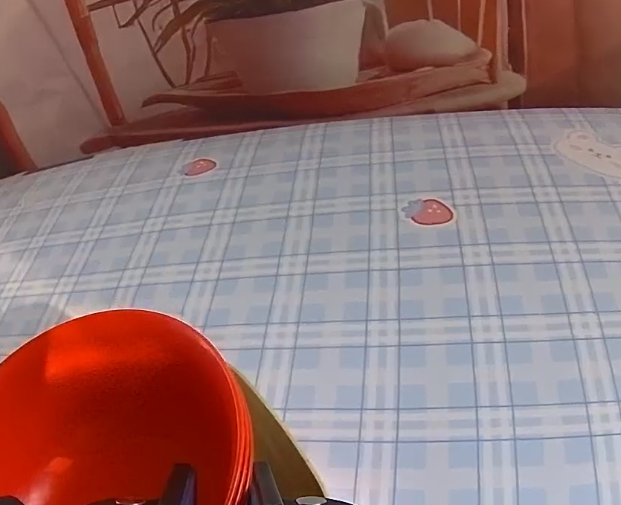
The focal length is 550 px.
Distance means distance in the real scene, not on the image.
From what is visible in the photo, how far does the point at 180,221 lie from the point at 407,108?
276 mm

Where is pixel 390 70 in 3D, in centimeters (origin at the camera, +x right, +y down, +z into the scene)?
(8.0, -17.5, 51.2)

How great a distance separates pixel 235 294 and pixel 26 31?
390mm

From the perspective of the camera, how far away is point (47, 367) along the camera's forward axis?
16.8cm

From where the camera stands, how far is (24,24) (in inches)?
18.82

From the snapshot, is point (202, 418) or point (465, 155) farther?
point (465, 155)

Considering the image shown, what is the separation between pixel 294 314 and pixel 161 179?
0.624 ft

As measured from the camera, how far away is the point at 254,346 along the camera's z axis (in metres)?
0.282

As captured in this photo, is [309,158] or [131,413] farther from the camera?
[309,158]

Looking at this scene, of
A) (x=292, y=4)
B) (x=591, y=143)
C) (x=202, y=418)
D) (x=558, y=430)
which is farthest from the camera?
(x=292, y=4)

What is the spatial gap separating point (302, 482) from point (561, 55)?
1.644ft

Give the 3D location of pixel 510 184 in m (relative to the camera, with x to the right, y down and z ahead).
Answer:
(0.129, -0.047, 0.340)

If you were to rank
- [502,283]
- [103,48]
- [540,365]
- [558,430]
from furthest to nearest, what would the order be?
[103,48] > [502,283] > [540,365] > [558,430]

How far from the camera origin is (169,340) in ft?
0.518

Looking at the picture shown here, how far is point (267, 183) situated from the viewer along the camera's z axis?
0.387 meters

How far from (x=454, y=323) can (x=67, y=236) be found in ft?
0.945

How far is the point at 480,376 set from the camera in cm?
24.5

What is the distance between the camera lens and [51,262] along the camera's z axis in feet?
1.224

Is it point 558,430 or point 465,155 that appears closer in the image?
point 558,430

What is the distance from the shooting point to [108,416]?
170 millimetres

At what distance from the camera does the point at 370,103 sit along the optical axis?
0.532m

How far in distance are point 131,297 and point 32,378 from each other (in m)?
0.163

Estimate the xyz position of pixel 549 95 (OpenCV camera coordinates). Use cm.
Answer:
(25.0, -16.8, 52.5)
